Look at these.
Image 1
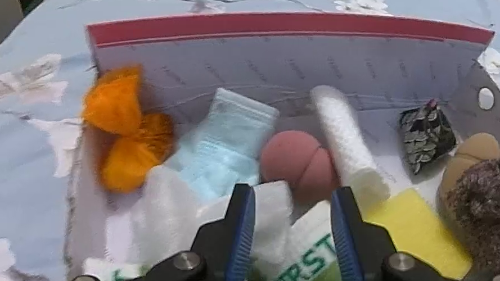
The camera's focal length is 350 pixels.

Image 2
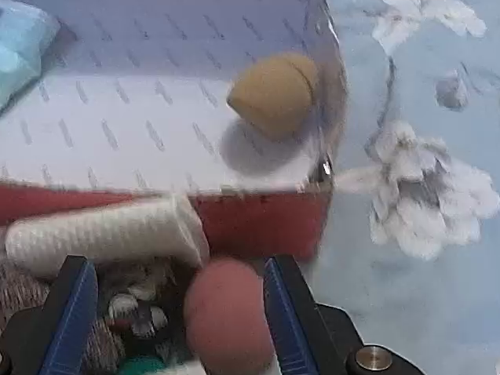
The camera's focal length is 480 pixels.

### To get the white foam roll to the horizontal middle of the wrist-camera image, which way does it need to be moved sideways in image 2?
Right

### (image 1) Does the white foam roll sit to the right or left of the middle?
Right

